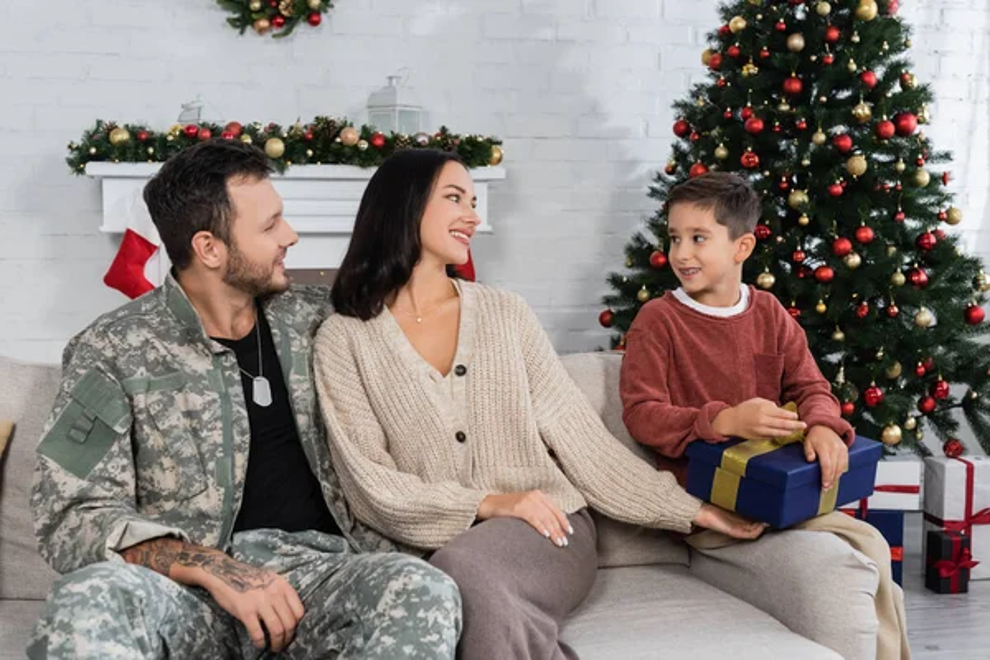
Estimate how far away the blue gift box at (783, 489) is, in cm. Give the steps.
Endpoints: (684, 486), (875, 481)
Real size ≈ 34.1 cm
Size in the image = √((875 − 684)² + (486 − 481)²) = 191 px
Focal length ≈ 1170 px
Depth = focal length × real size ÷ size in the image = 1170 × 34.1 ÷ 191 = 208.9 cm
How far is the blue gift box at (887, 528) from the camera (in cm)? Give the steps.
Endpoints: (847, 508), (903, 586)
Real size ≈ 27.7 cm
Size in the image = √((903 − 847)² + (586 − 508)²) = 96 px
Depth = focal length × real size ÷ size in the image = 1170 × 27.7 ÷ 96 = 337.6 cm
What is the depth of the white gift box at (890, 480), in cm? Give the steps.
Endpoints: (864, 504), (921, 504)
Real size ≈ 16.5 cm
Size in the image = 921 − 864 = 57 px
Depth = focal length × real size ÷ size in the image = 1170 × 16.5 ÷ 57 = 338.7 cm
